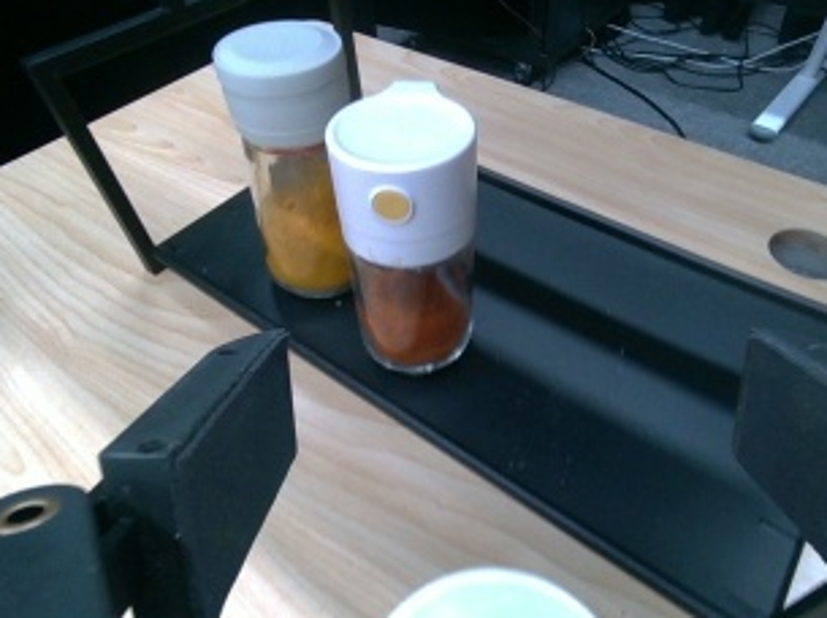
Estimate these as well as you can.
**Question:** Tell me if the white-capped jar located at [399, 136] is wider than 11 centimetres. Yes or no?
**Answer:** no

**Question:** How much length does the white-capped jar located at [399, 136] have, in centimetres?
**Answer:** 13.3 centimetres

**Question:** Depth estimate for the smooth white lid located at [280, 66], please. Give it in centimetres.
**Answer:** 24.7 centimetres

